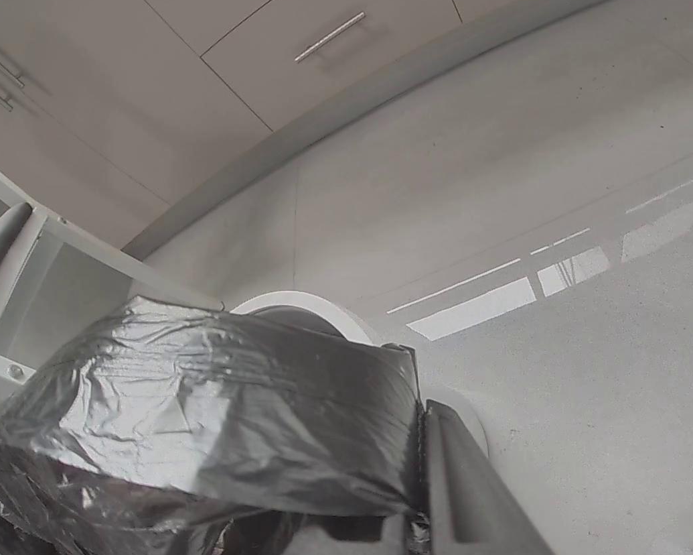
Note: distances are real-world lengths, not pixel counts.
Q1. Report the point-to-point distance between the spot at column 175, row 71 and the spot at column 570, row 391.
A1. approximately 0.822 m

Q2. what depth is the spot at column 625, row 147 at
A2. approximately 0.364 m

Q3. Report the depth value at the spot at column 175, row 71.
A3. approximately 0.584 m

